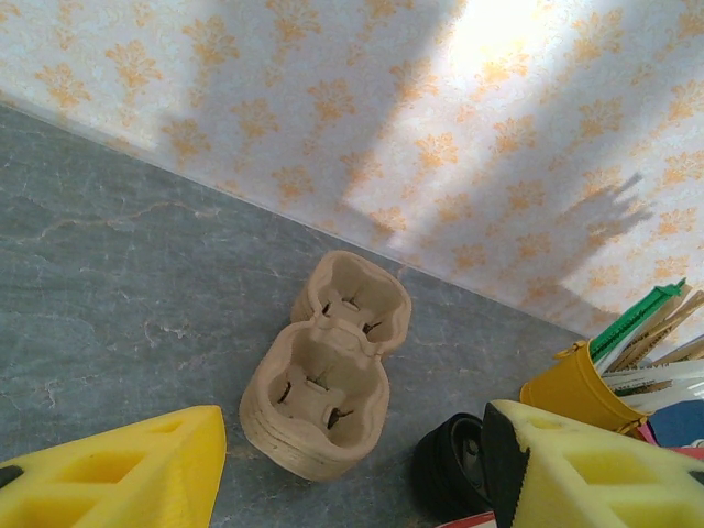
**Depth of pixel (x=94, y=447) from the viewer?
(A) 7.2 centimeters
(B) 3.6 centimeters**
A

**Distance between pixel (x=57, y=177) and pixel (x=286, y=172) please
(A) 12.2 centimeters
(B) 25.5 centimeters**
B

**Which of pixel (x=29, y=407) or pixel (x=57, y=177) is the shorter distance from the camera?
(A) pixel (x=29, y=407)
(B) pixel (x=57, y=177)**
A

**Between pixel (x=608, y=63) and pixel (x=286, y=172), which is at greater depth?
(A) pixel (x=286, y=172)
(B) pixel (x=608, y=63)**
A

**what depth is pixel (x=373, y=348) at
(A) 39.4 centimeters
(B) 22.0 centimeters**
A

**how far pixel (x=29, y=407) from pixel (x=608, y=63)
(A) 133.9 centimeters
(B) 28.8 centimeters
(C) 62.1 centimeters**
C

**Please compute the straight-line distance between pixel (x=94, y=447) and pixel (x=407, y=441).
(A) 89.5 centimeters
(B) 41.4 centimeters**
B

